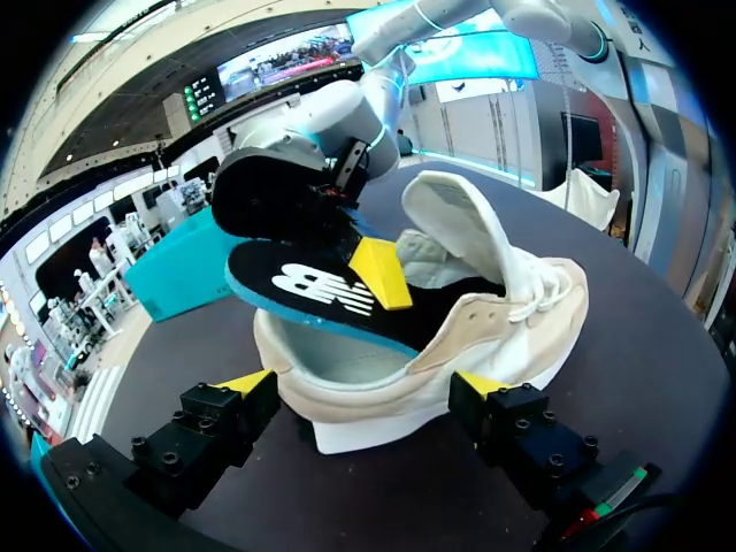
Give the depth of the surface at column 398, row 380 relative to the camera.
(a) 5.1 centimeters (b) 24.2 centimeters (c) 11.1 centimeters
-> c
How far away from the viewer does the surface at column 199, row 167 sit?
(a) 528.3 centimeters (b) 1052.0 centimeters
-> a
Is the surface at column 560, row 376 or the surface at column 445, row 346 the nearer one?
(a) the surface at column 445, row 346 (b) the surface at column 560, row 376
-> a
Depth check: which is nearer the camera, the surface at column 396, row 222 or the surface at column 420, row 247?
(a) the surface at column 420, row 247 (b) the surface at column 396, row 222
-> a
